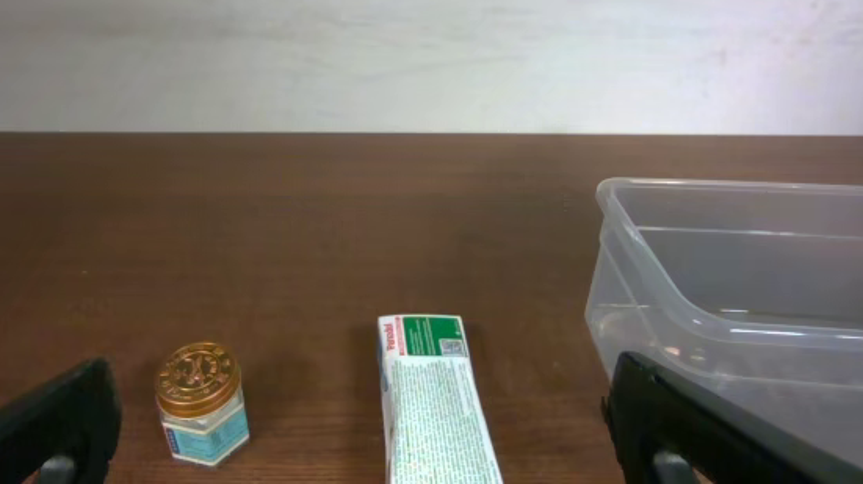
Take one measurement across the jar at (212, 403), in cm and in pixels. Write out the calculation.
Physical size: about 3.9 cm
Edges: (160, 410), (243, 399)
Size in the image = sqrt((243 - 160)^2 + (410 - 399)^2) = 84 px
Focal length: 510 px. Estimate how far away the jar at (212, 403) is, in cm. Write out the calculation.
Depth = focal length * physical size / size in the image = 510 * 3.9 / 84 = 23.7 cm
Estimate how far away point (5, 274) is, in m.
0.39
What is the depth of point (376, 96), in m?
0.61
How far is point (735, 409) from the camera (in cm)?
7.1
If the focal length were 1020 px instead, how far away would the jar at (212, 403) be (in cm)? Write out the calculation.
Depth = focal length * physical size / size in the image = 1020 * 3.9 / 84 = 47.4 cm
